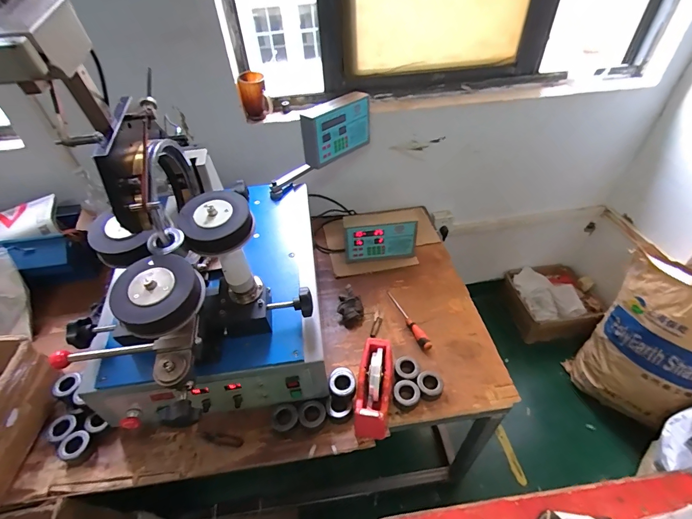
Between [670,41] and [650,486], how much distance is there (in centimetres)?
125.4

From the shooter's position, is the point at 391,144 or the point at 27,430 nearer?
the point at 27,430

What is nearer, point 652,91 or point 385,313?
point 385,313

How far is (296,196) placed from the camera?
105.3cm

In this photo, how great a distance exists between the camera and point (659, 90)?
1.17 metres

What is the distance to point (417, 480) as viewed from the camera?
4.035 ft

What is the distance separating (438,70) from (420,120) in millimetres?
173

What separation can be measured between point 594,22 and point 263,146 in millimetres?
1134

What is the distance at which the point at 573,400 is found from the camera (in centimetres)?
148.9

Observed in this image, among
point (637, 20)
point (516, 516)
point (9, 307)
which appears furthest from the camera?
point (637, 20)

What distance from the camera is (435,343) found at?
92.8cm

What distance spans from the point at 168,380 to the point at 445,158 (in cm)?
110.3

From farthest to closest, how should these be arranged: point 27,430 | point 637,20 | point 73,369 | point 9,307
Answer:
1. point 637,20
2. point 9,307
3. point 73,369
4. point 27,430

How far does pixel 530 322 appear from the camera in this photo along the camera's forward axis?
5.158 feet

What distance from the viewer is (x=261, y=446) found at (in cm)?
78.4

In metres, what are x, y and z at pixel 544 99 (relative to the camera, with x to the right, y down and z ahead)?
(0.662, -0.533, 1.186)

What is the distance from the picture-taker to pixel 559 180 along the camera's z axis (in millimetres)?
1391

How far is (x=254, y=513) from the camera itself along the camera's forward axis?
118.5cm

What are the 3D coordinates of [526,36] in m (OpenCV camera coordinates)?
(0.559, -0.689, 1.102)

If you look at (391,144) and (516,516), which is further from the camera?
(391,144)

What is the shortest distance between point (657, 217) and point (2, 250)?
2.14 meters

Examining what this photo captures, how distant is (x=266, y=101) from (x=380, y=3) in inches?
16.92

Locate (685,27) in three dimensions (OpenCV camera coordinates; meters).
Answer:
(1.006, -0.688, 1.056)
